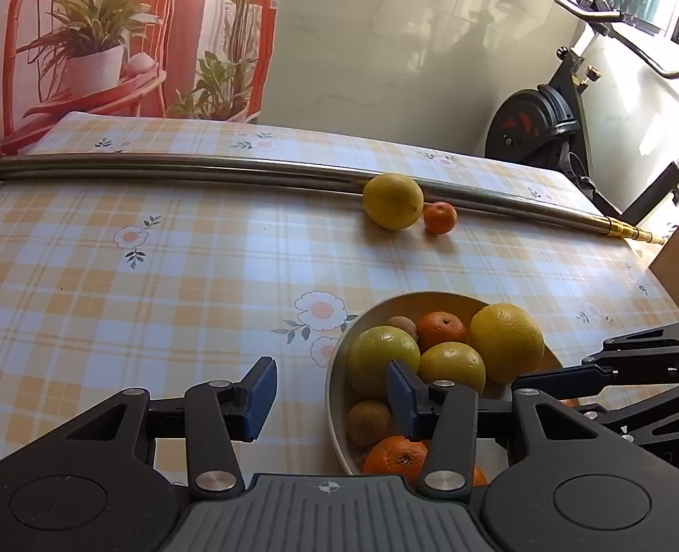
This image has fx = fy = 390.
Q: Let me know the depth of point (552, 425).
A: 3.2 inches
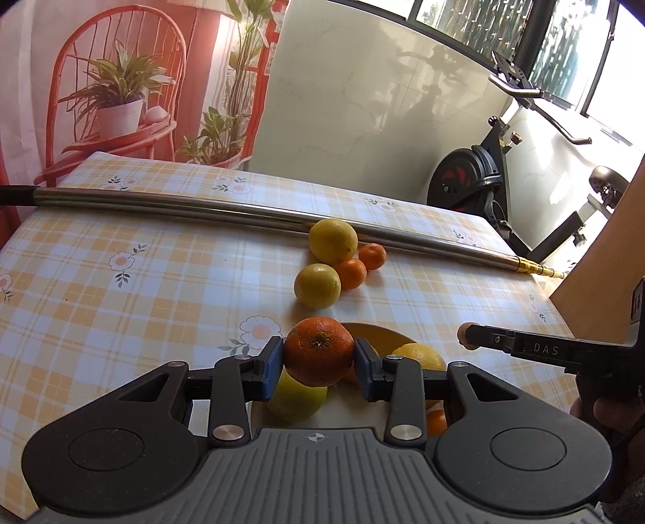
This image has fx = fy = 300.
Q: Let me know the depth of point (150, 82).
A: 21.9 inches
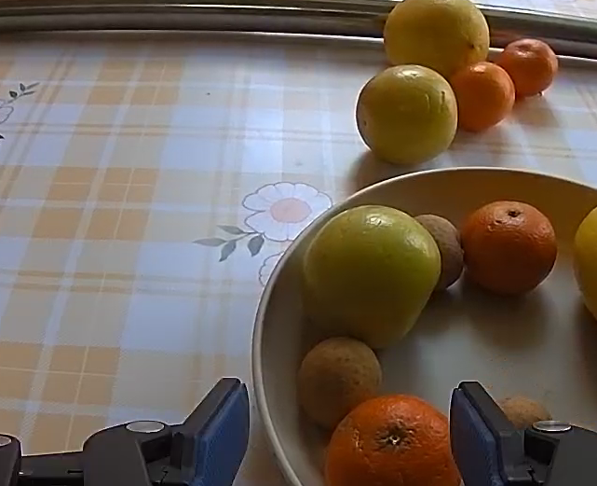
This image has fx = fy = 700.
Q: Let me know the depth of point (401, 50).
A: 14.4 inches
